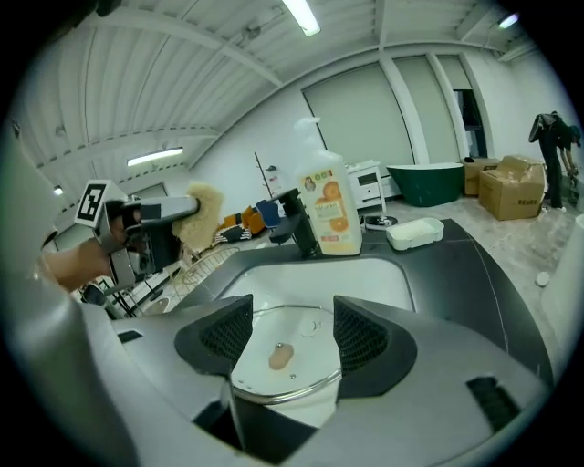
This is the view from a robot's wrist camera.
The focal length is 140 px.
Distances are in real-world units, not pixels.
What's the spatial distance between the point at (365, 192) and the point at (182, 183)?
542.4 centimetres

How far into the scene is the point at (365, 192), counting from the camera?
202.4 centimetres

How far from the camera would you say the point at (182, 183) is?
392.0 centimetres

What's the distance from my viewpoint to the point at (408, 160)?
194.6 centimetres

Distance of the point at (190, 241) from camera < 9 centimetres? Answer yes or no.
no

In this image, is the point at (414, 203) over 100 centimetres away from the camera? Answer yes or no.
yes

